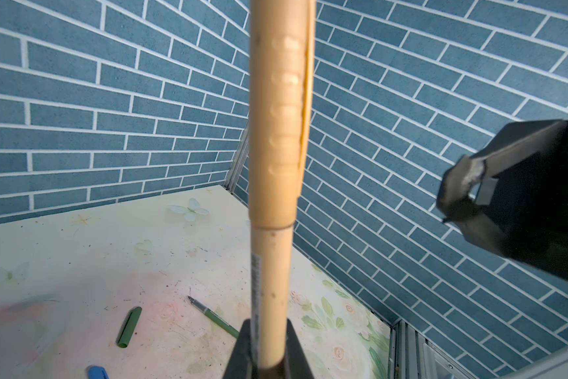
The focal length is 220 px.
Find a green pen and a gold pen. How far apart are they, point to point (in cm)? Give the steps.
Green pen: pixel (196, 303), depth ≈ 42.4 cm
Gold pen: pixel (283, 5), depth ≈ 4.2 cm
Gap across the image ≈ 25.7 cm
Depth gap = 42.4 - 4.2 = 38.2 cm
Distance = √(gap across the image² + depth gap²) = √(25.7² + 38.2²) = 46.0 cm
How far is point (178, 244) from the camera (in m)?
0.528
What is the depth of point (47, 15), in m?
0.310
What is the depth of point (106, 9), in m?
0.353
